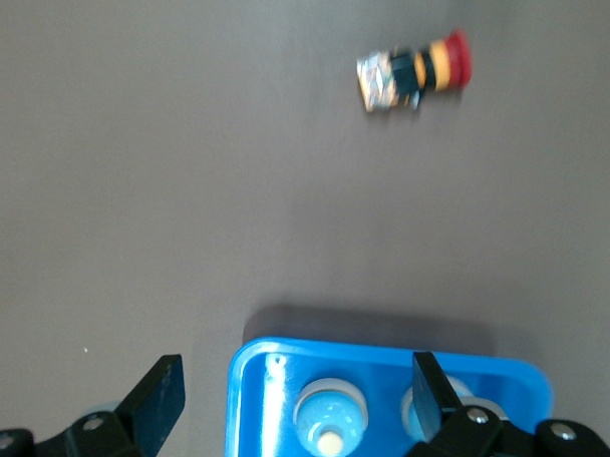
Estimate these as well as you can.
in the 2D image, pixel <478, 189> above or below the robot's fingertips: above
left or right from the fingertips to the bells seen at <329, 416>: right
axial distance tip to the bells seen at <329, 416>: 13.2 cm
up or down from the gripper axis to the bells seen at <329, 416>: down
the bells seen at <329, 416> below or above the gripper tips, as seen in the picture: below
